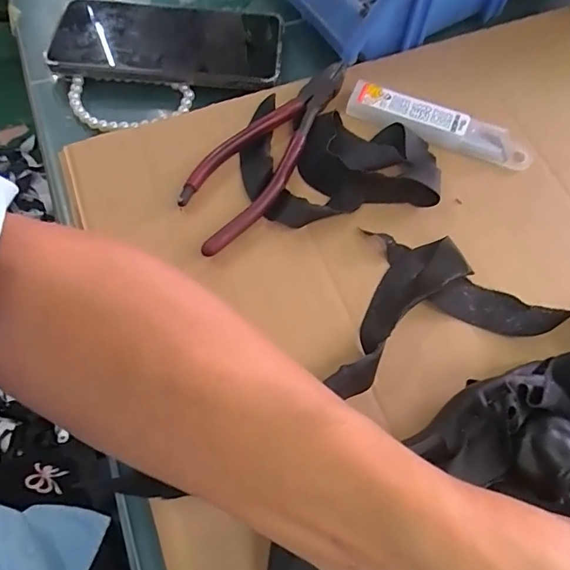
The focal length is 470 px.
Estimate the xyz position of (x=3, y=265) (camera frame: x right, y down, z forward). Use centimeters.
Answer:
(-9.6, -0.7, 16.1)

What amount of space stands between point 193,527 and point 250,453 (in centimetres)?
9.9

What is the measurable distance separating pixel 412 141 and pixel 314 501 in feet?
0.794

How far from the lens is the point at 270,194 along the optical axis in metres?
0.290

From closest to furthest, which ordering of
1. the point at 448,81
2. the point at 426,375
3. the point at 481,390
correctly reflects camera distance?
the point at 481,390
the point at 426,375
the point at 448,81

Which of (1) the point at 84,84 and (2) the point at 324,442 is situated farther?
(1) the point at 84,84

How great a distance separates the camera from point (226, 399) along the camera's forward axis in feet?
0.492

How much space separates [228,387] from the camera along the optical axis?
0.500 feet

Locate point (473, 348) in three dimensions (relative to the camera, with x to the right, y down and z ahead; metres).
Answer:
(0.106, 0.036, 0.264)

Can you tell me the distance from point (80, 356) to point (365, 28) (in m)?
0.288

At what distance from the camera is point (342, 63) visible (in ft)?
1.095

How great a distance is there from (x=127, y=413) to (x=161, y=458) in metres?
0.021

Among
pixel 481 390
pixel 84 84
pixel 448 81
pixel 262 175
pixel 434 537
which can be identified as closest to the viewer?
pixel 434 537

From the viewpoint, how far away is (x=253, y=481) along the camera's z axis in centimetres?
15.3

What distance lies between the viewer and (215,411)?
5.93 inches

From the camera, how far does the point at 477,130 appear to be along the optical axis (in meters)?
0.312

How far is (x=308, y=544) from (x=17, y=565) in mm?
229

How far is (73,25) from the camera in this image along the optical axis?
0.342m

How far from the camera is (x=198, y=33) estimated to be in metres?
0.343

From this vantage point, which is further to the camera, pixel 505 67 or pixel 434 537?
pixel 505 67

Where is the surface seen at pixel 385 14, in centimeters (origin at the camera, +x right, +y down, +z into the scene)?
(6.9, -18.6, 32.3)

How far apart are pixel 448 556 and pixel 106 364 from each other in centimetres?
11.7

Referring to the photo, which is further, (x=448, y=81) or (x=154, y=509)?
(x=448, y=81)
